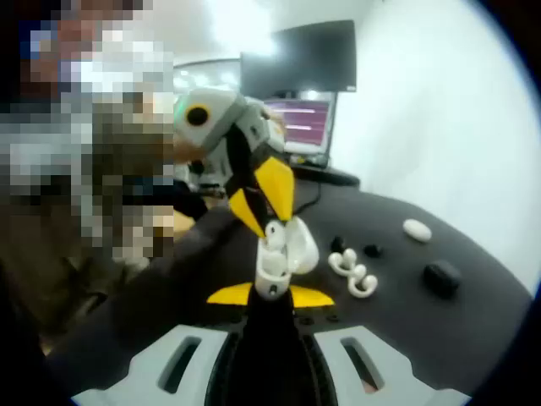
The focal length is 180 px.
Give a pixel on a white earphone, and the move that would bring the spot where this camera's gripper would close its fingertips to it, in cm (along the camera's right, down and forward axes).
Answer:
[275,236], offset (-0.8, -3.3, -0.5)

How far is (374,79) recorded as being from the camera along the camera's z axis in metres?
0.878

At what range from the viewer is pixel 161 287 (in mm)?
101

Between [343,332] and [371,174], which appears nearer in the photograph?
[343,332]

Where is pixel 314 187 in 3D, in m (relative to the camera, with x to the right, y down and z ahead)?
(0.139, -0.054, 0.565)

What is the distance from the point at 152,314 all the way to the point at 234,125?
19.2 centimetres

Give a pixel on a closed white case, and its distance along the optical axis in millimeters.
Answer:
[417,229], 229 millimeters

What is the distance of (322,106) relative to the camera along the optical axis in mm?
659

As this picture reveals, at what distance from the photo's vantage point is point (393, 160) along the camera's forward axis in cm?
78.2

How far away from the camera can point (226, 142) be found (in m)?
0.187

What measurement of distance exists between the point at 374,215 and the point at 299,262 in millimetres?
330

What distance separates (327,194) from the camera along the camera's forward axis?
1.616 ft

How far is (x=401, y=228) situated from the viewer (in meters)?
0.283

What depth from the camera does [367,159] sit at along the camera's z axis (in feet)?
3.634

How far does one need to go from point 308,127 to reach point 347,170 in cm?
93.8

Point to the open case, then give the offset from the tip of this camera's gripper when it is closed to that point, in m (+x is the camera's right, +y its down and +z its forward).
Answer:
(297, 246), offset (0.005, -0.029, -0.020)

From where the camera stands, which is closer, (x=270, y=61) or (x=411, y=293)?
(x=411, y=293)

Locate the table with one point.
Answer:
(407,325)

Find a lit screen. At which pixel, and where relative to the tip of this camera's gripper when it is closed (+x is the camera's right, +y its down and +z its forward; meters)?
(305, 121), offset (0.139, -0.415, 0.583)

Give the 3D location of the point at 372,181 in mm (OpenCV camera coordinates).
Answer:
(665, -148, 1036)

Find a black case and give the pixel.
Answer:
(442, 278)

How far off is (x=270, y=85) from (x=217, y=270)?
2.797 feet

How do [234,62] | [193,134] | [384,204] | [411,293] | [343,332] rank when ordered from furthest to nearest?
[234,62] > [384,204] > [193,134] > [411,293] > [343,332]
